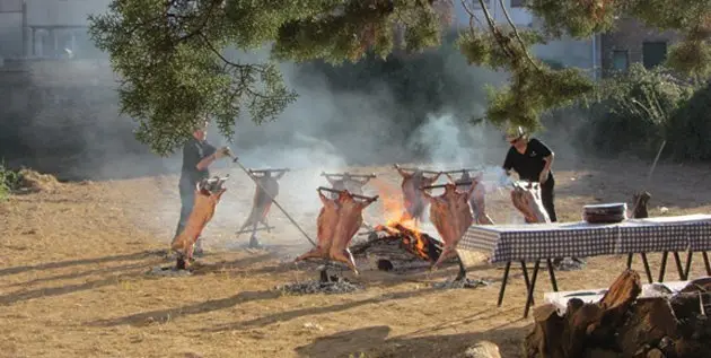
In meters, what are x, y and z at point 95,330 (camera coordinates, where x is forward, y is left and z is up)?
(9.56, 2.40, -1.40)

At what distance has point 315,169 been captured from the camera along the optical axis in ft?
76.4

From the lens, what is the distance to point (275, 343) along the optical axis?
8836 mm

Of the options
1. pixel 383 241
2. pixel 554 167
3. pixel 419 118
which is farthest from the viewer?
pixel 419 118

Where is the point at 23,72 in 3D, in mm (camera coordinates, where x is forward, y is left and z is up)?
(30094, 9649, 3080)

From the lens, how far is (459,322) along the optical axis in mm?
9359

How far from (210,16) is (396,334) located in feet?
11.7

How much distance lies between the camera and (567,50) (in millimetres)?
32812

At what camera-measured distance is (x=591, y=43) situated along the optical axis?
32656mm

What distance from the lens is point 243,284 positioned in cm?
1188

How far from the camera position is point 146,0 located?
640 cm

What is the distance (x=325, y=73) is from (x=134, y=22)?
976 inches

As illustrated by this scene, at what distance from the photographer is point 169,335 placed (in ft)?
30.3

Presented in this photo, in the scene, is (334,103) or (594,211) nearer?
(594,211)

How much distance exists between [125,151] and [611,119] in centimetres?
1314

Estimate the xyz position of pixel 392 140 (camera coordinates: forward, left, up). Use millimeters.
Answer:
(29031, -1027, 1075)

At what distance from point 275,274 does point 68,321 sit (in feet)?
10.1

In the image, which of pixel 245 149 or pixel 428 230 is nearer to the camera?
pixel 428 230

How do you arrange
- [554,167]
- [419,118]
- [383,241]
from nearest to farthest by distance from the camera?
[383,241], [554,167], [419,118]

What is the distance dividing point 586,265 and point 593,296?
483 centimetres

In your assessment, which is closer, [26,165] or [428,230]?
[428,230]

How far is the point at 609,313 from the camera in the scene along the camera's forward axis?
707 cm

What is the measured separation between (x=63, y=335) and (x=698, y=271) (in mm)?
6911
